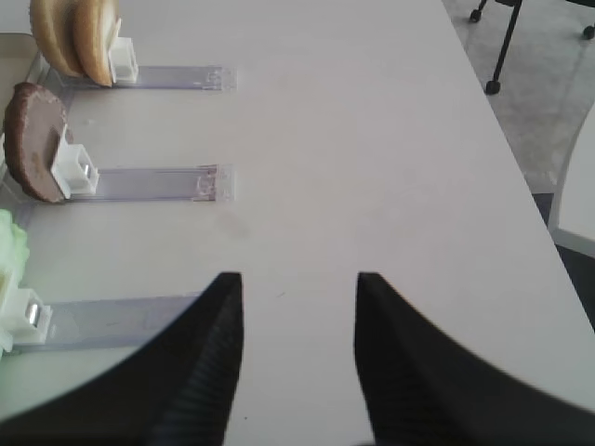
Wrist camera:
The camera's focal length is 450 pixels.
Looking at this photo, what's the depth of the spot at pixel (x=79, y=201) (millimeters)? 345 mm
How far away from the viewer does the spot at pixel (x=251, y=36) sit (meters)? 0.504 m
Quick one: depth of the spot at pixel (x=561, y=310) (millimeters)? 336 mm
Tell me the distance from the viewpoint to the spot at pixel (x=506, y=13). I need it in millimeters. 2042 mm
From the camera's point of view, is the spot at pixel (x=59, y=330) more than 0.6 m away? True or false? False
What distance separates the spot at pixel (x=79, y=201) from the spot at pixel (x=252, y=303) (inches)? 6.1 in
